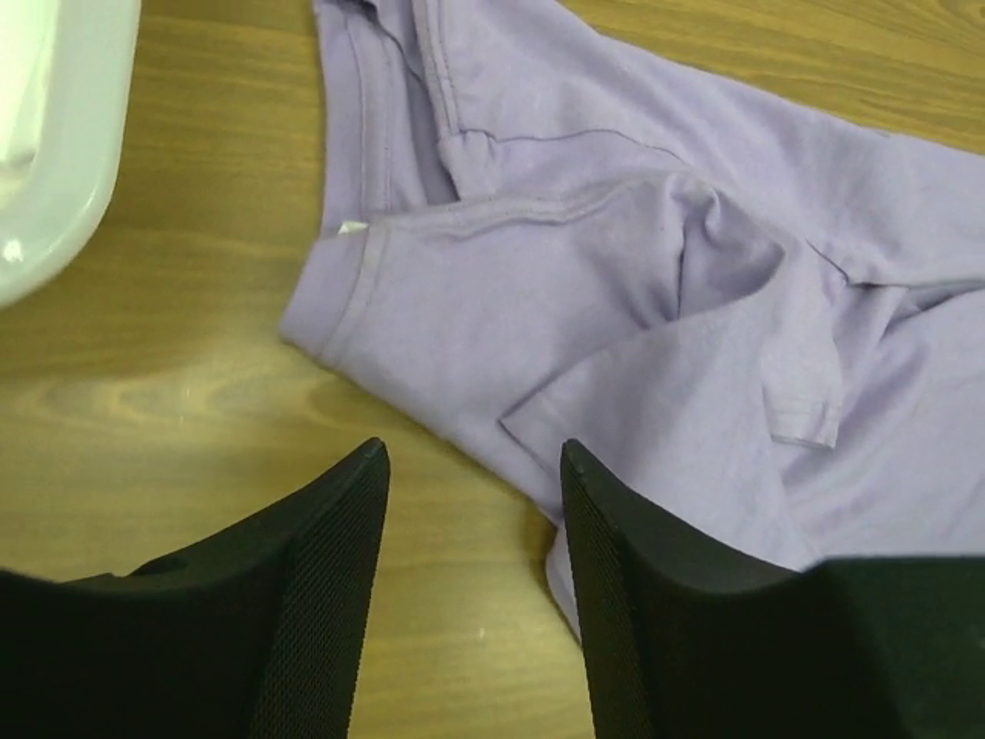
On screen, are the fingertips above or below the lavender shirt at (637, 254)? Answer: Below
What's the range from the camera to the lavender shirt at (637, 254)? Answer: 239 millimeters
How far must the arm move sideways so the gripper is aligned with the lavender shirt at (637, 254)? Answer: Right 63 millimeters
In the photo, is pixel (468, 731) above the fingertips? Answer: No
